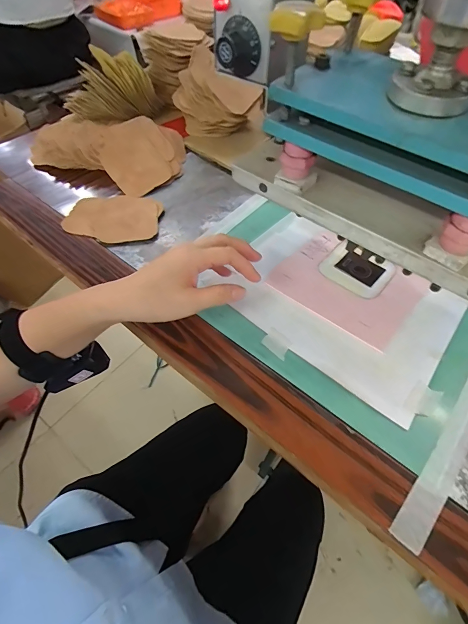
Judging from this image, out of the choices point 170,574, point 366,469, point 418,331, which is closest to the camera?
point 366,469

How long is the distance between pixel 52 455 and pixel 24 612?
3.133 feet

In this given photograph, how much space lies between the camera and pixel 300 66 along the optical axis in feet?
1.004

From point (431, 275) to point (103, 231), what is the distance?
1.262ft

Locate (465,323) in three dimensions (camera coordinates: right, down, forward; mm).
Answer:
(257, 12, 387)

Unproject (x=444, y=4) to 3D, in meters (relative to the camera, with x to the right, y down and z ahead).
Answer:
(0.137, -0.200, 0.227)

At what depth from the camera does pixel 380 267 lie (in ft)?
1.431

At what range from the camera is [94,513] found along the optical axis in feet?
1.505

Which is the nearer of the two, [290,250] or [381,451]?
[381,451]

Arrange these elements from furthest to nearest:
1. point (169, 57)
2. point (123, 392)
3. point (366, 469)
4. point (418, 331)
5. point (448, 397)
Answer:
point (123, 392)
point (169, 57)
point (418, 331)
point (448, 397)
point (366, 469)

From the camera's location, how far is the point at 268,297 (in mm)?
396

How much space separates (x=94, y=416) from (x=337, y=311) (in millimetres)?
961

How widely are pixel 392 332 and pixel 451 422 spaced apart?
10.2 centimetres

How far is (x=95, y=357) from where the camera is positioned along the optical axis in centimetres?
38.3

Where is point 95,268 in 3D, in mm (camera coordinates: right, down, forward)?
(-172, -53, 431)

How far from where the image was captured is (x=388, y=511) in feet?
0.923

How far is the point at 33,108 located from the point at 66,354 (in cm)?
136.7

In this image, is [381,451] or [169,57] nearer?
[381,451]

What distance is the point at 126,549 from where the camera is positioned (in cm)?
42.4

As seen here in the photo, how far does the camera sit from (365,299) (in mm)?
407

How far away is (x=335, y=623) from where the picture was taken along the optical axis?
840mm

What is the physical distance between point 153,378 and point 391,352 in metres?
0.903

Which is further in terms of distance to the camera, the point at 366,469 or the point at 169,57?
the point at 169,57
